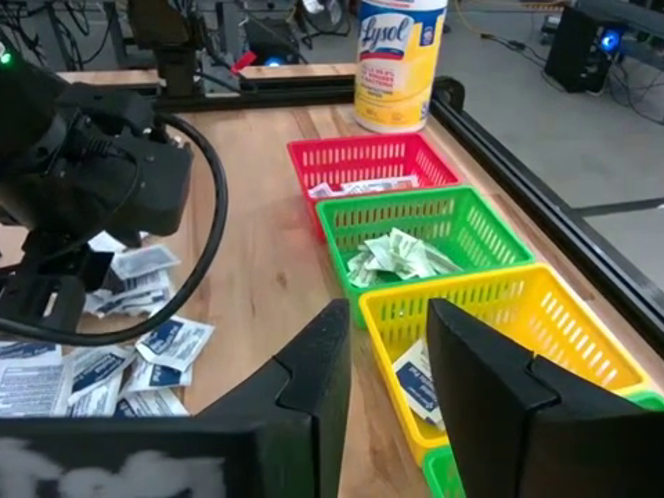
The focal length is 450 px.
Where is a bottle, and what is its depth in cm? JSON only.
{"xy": [403, 25], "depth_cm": 53.3}
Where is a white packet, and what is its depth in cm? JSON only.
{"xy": [169, 346], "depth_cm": 32.6}
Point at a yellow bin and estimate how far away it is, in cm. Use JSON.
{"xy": [519, 298], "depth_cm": 35.5}
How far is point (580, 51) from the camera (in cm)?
312.9
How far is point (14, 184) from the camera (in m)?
0.233
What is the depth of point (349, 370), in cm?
9.1
